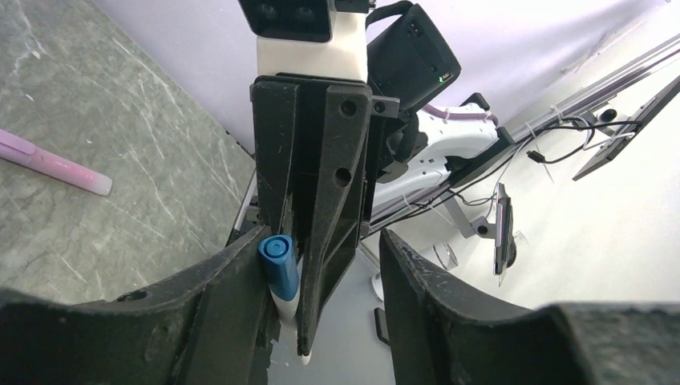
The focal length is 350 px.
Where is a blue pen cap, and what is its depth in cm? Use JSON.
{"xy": [275, 248], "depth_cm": 12.5}
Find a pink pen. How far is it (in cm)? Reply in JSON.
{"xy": [20, 151], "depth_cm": 31.6}
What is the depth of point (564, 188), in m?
1.012
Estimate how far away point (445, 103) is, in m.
0.750
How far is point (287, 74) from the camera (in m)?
0.185
